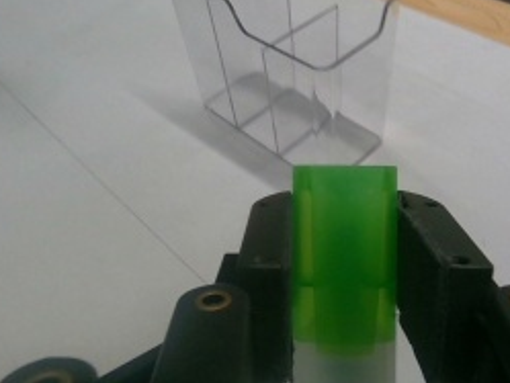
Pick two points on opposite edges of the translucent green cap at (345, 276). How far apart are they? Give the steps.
Real span: about 3.8 cm
Edges: (345, 166), (345, 351)
Apparent span = 351 - 166 = 185 px
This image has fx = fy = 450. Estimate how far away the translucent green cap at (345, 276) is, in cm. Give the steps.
Distance = focal length * real span / apparent span = 450 * 3.8 / 185 = 9.2 cm
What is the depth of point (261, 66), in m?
0.241
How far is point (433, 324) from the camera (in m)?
0.078
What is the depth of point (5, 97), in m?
0.352
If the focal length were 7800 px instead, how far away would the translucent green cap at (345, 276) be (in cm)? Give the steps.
Distance = focal length * real span / apparent span = 7800 * 3.8 / 185 = 160.2 cm
